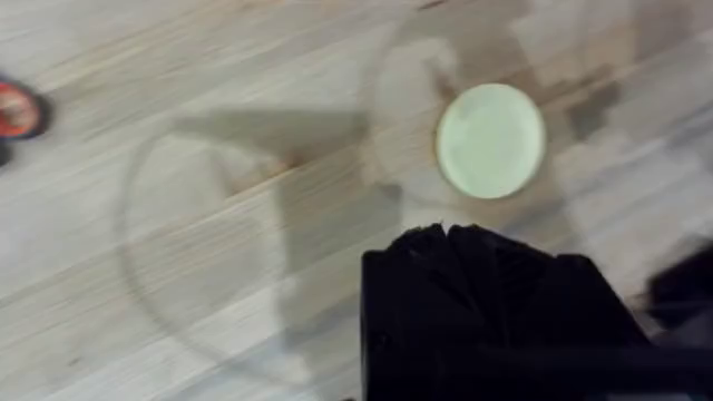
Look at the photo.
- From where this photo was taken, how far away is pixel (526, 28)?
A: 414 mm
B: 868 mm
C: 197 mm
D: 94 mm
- A
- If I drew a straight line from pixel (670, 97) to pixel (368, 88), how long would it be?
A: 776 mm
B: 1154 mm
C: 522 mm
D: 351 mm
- D
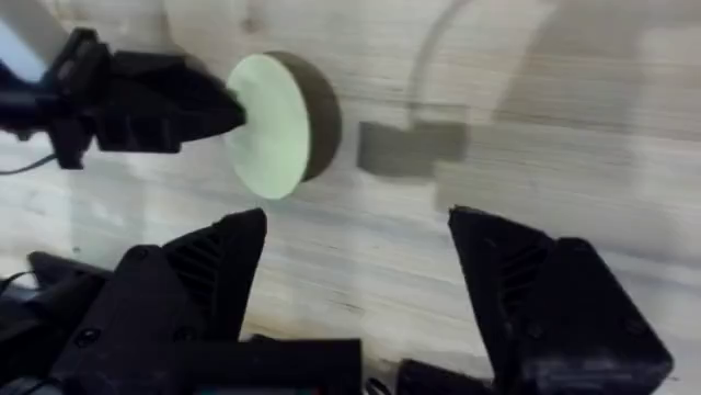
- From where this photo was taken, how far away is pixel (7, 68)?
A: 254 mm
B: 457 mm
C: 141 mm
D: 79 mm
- A
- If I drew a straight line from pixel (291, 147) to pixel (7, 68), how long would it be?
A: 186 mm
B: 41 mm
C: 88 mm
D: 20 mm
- A
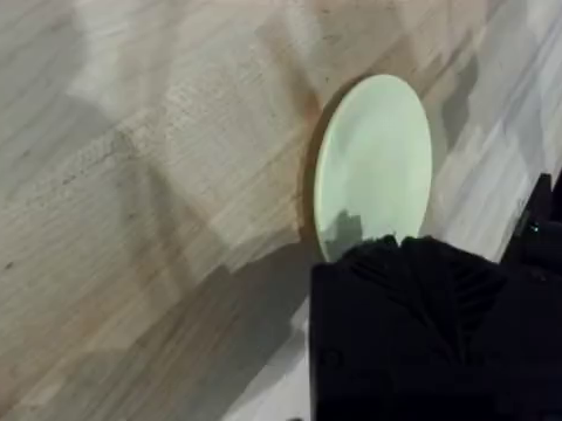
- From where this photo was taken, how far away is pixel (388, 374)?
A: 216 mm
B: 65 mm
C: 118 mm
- C
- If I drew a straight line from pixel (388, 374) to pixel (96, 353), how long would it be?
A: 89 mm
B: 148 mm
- A
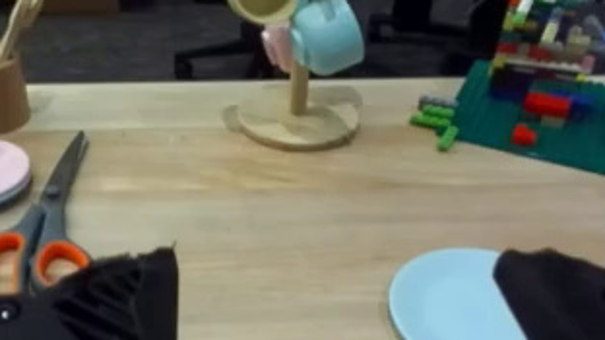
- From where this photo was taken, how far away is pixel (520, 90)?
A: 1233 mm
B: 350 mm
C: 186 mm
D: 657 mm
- D
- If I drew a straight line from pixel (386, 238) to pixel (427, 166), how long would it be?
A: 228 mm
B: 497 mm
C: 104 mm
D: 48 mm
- C
